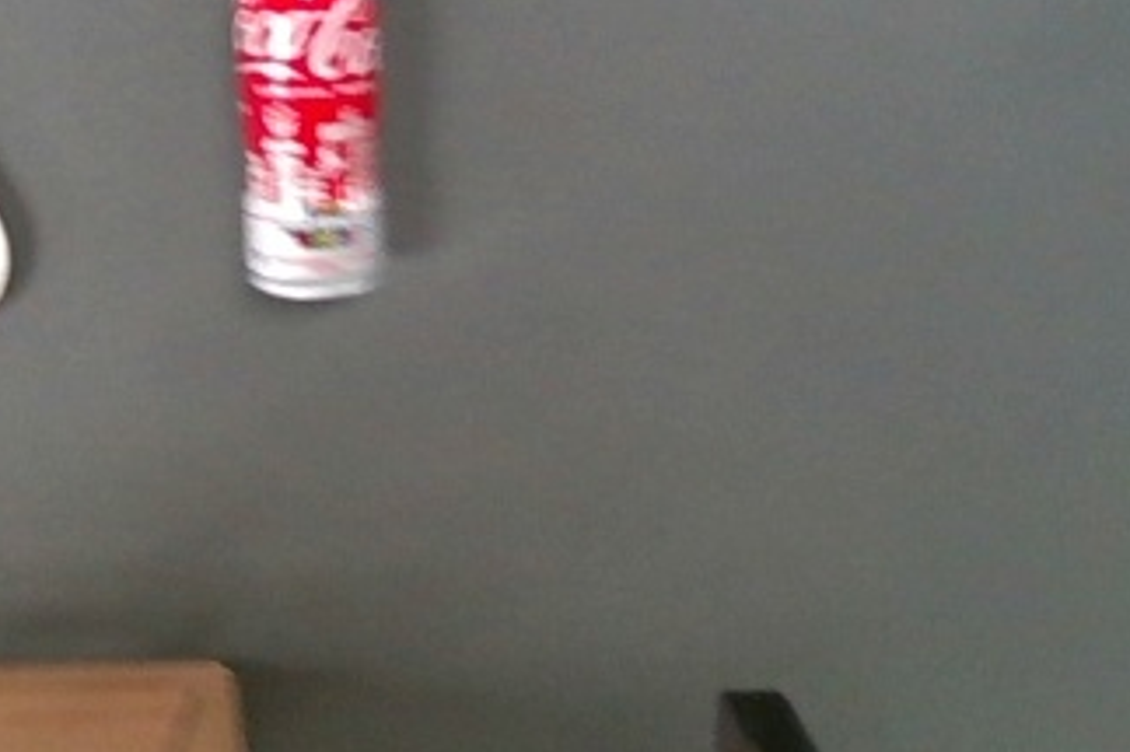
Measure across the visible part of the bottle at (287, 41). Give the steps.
True size ≈ 5.3 cm
Endpoints: (235, 42), (378, 40)
Size in pixels = √((378 − 235)² + (42 − 40)²) = 143 px
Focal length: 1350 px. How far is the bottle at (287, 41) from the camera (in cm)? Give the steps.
Distance from the camera = focal length × true size / size in pixels = 1350 × 5.3 / 143 = 50.0 cm
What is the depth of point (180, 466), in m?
0.58
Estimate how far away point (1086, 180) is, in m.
0.54
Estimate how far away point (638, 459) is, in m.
0.57
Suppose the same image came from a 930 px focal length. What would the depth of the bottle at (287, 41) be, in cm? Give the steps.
Distance from the camera = focal length × true size / size in pixels = 930 × 5.3 / 143 = 34.5 cm
